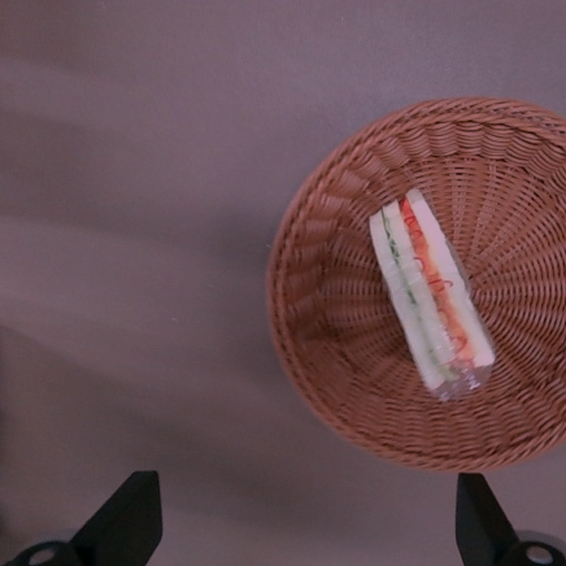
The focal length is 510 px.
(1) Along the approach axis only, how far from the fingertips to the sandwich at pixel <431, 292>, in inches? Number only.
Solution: 7.3
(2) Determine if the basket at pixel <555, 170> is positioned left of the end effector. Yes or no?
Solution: no
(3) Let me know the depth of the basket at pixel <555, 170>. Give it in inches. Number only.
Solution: 14.7
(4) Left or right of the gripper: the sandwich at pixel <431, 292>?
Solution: right
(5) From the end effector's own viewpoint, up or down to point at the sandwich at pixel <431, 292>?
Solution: up
